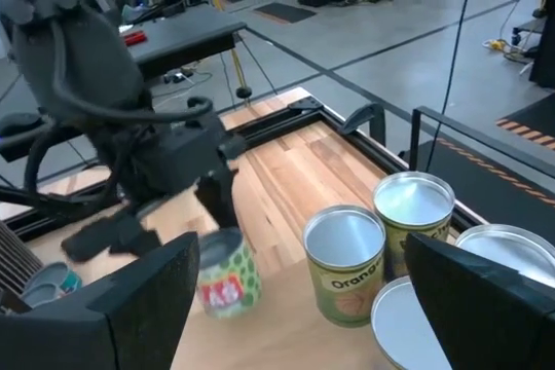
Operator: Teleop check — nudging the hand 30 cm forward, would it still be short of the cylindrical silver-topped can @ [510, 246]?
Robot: nope
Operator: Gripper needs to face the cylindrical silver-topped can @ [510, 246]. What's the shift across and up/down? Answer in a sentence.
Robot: I'd say 16.1 cm right and 6.9 cm down.
